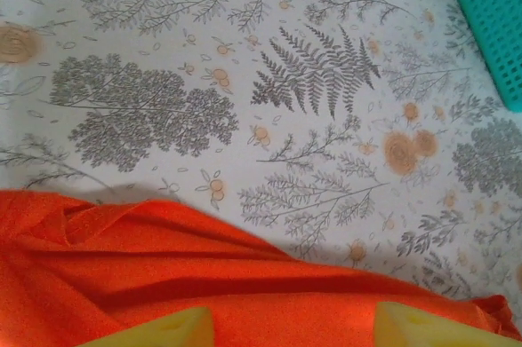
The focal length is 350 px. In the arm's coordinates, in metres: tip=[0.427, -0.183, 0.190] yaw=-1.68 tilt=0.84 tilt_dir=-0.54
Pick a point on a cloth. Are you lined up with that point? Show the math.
Cloth: at (90, 271)
Going straight down, the gripper lands at: (190, 309)
Error right in the image: about -0.065 m
Error up in the image: about 0.023 m
Image right, in the arm's axes = (cos(yaw), sin(yaw)) = (cos(-1.68), sin(-1.68)) = (-0.109, -0.994)
Image up, in the arm's axes = (-sin(yaw), cos(yaw)) = (0.994, -0.109)
Move = error right * image right + error up * image up = -0.065 * (-0.109, -0.994) + 0.023 * (0.994, -0.109) = (0.030, 0.062) m
Goal = tip + move = (0.427, -0.183) + (0.030, 0.062) = (0.457, -0.121) m
Distance to move = sqrt(0.030^2 + 0.062^2) = 0.069 m
Lined up (within 0.02 m)? 0.069 >= 0.02, so no
